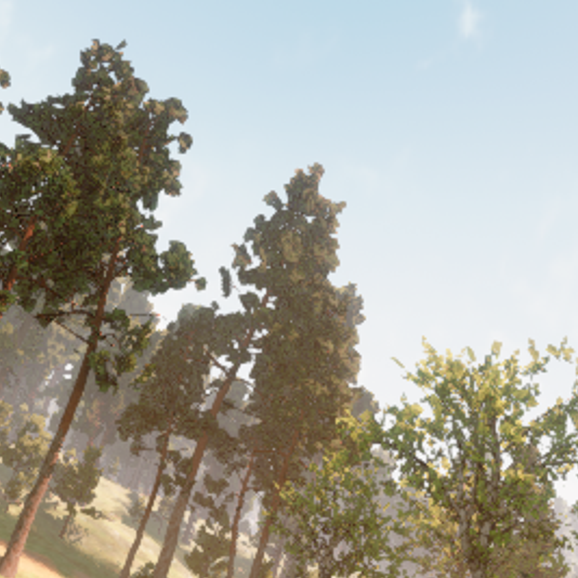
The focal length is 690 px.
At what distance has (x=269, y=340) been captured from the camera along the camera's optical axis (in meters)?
60.9

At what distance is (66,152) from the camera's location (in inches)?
1817

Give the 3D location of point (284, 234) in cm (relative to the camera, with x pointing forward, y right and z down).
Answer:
(6678, -102, -561)

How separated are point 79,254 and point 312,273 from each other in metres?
27.2

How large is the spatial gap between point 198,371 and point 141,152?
21.8m

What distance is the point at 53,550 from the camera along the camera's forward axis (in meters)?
59.8

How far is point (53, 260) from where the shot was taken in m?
44.7

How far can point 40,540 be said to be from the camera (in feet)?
200

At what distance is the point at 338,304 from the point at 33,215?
31942 millimetres

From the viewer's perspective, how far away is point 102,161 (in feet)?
151

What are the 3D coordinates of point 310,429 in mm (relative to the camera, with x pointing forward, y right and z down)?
(60578, 1078, 11198)

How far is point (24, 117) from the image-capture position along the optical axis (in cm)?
4695

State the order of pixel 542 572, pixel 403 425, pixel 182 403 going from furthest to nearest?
1. pixel 542 572
2. pixel 182 403
3. pixel 403 425

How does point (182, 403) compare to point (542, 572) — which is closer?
point (182, 403)

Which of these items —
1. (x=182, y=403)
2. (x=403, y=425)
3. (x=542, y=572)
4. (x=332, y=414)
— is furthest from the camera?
(x=542, y=572)

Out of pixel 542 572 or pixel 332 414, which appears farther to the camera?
pixel 542 572

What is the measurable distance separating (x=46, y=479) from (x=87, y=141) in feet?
76.0

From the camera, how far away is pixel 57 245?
44.9 metres

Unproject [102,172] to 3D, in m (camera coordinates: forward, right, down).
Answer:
(47.64, -13.64, -8.59)

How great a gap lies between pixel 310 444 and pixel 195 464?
10.5 m

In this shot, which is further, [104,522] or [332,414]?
[104,522]

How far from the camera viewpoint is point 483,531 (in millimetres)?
48013

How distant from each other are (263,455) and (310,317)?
14.9 m
